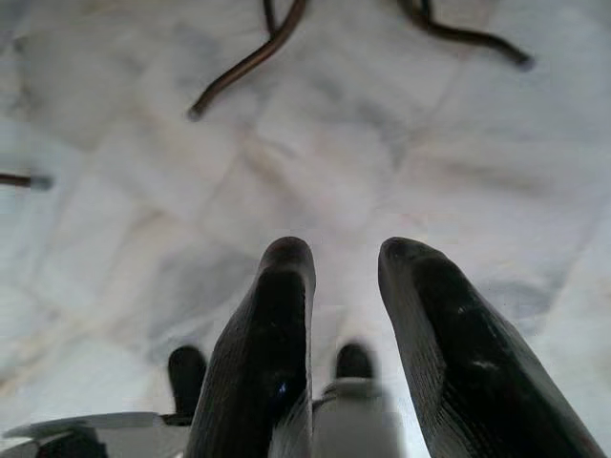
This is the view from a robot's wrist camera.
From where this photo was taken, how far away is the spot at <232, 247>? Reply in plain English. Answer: Its depth is about 71.7cm.
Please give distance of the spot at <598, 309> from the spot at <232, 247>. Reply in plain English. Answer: Somewhere around 62.5cm.
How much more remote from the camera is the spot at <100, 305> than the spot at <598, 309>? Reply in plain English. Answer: That's about 10.4cm.
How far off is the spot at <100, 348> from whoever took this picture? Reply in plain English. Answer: Maybe 70.7cm.
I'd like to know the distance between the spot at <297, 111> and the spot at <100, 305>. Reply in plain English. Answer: Best guess: 53.7cm.
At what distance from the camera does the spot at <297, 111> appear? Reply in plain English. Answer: About 78.2cm.
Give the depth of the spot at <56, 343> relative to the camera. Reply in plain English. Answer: Roughly 72.2cm.
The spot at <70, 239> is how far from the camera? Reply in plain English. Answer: Somewhere near 78.8cm.
